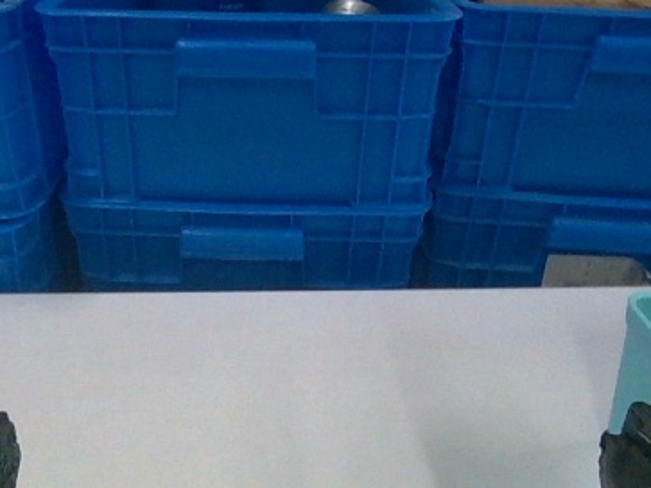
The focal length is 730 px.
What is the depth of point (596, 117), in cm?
60.0
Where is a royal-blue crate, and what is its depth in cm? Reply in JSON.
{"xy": [286, 104], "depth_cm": 56.3}
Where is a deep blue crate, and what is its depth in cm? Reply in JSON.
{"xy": [569, 101], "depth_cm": 59.4}
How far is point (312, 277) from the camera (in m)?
0.64
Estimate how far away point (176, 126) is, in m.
0.58
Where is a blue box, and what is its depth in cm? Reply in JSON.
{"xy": [194, 248], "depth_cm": 61.5}
